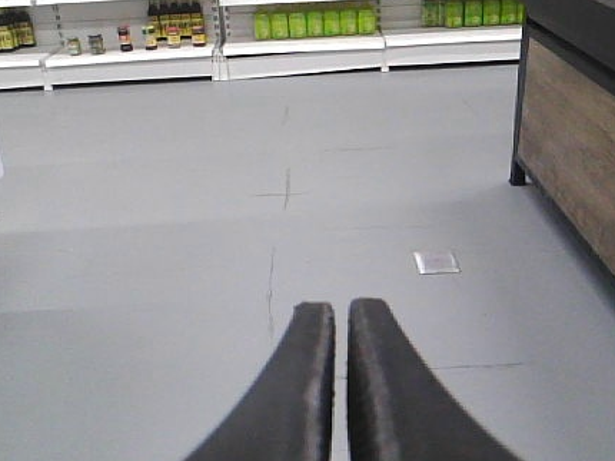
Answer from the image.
depth of the spot at pixel <325, 222> - 2.29 m
the spot at pixel <268, 219> camera depth - 2.33 m
the spot at pixel <375, 327> camera distance - 0.11 m
true distance the spot at pixel <375, 327> to the spot at pixel <282, 151> - 2.79 m
